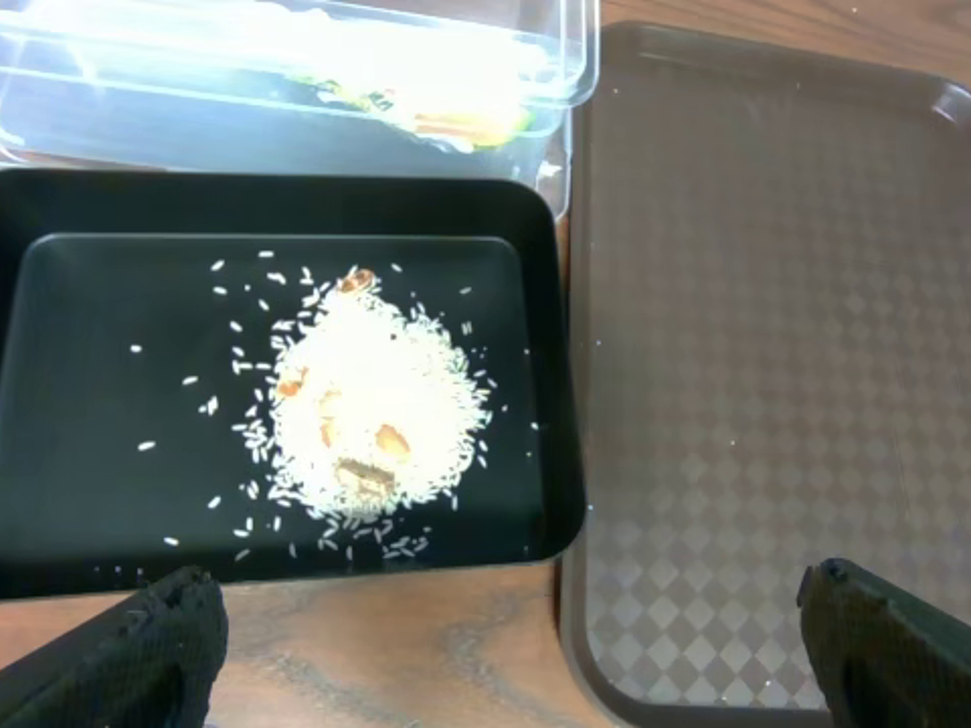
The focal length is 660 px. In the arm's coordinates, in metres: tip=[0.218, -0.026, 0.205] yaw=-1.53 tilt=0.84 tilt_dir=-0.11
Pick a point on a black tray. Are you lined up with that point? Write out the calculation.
Black tray: pixel (29, 508)
Spot straight below the gripper: (421, 613)
Error right in the picture ≈ -0.172 m
Error up in the picture ≈ 0.039 m
Picture right, in the arm's axes = (cos(yaw), sin(yaw)) = (cos(-1.53), sin(-1.53)) = (0.041, -0.999)
Picture up, in the arm's axes = (-sin(yaw), cos(yaw)) = (0.999, 0.041)
Move = error right · picture right + error up · picture up = -0.172 · (0.041, -0.999) + 0.039 · (0.999, 0.041) = (0.032, 0.173) m
Goal = tip + move = (0.218, -0.026) + (0.032, 0.173) = (0.250, 0.147) m
Length of the move = √(0.032² + 0.173²) = 0.176 m
Lined up (within 0.02 m)? 0.176 ≥ 0.02, so no
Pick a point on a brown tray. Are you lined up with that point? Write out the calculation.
Brown tray: pixel (834, 413)
Spot straight below the gripper: (421, 613)
Error right in the picture ≈ 0.219 m
Error up in the picture ≈ 0.105 m
Picture right, in the arm's axes = (cos(yaw), sin(yaw)) = (cos(-1.53), sin(-1.53)) = (0.041, -0.999)
Picture up, in the arm's axes = (-sin(yaw), cos(yaw)) = (0.999, 0.041)
Move = error right · picture right + error up · picture up = 0.219 · (0.041, -0.999) + 0.105 · (0.999, 0.041) = (0.114, -0.214) m
Goal = tip + move = (0.218, -0.026) + (0.114, -0.214) = (0.332, -0.240) m
Length of the move = √(0.114² + (-0.214)²) = 0.242 m
Lined up (within 0.02 m)? 0.242 ≥ 0.02, so no
